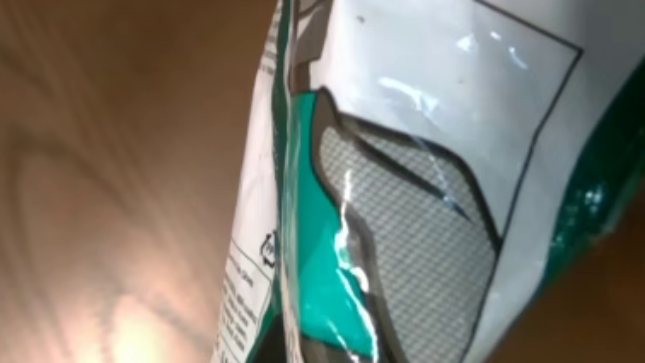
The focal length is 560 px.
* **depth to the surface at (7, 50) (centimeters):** 35.2
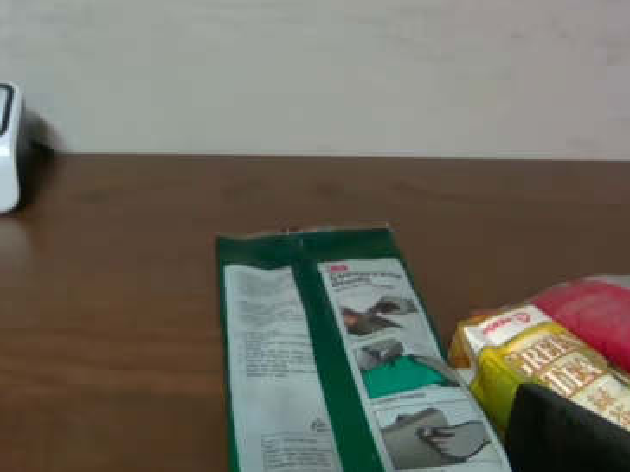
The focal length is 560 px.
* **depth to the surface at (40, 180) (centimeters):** 52.3
